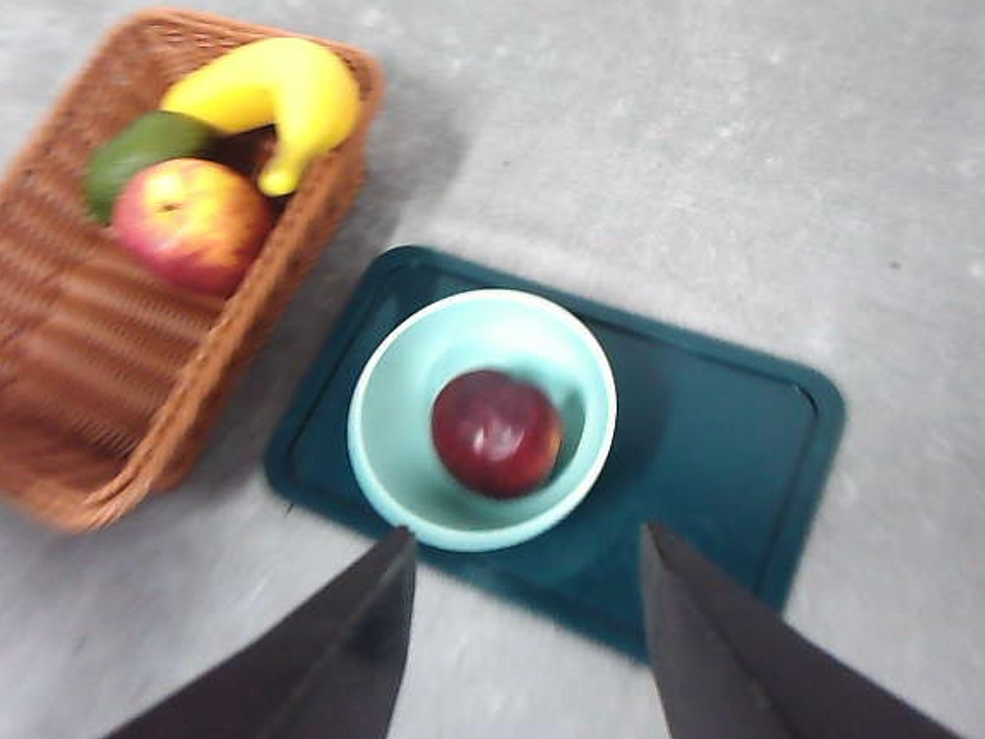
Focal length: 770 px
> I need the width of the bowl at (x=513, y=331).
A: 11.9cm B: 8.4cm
A
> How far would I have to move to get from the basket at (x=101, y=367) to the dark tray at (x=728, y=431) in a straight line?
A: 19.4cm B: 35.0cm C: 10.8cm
B
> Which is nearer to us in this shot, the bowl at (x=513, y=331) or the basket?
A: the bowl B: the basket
A
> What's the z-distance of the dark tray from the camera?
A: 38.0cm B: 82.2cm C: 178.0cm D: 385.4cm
A
